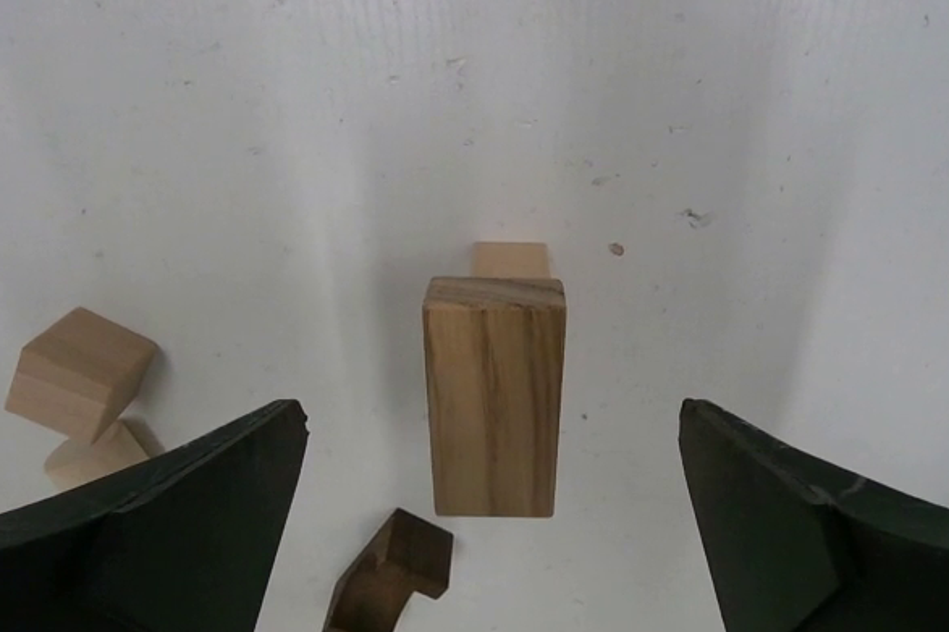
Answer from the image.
[request] Are my finger tips less than 10 in off from the tan cube at [81, 369]?
A. No
B. Yes
[reply] B
